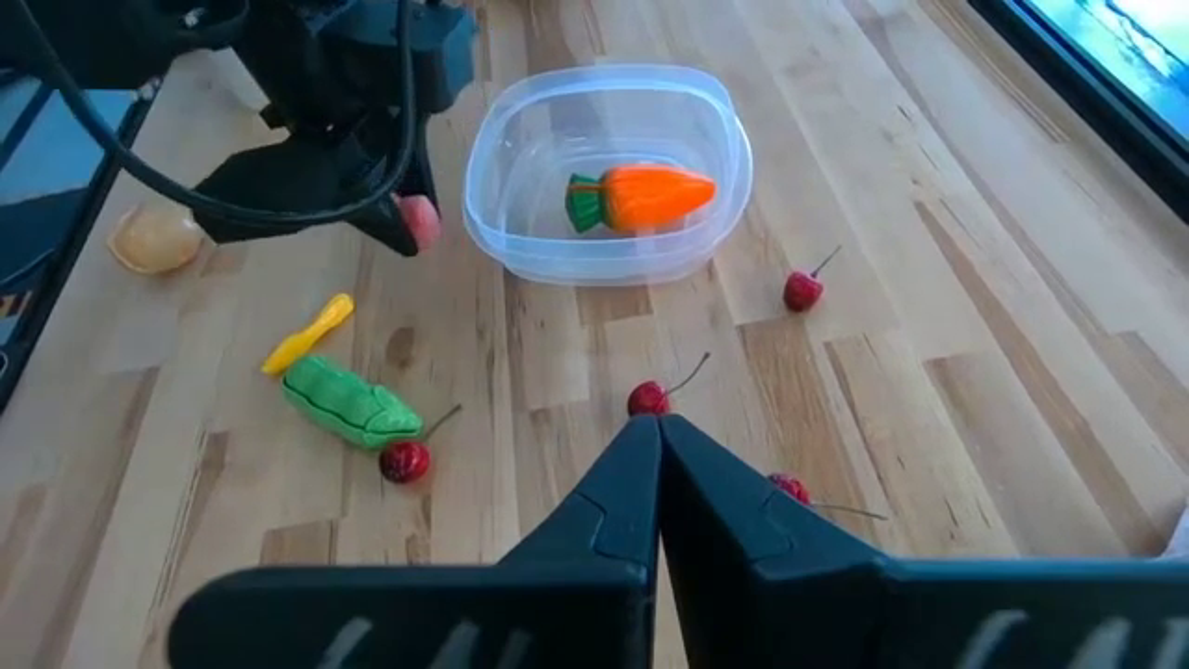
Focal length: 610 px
point-to-point distance the orange toy carrot located at (640, 196)–the green pepper located at (344, 402): 0.21 m.
the green pepper distance from viewpoint: 0.32 m.
the green pepper width (real): 0.03 m.
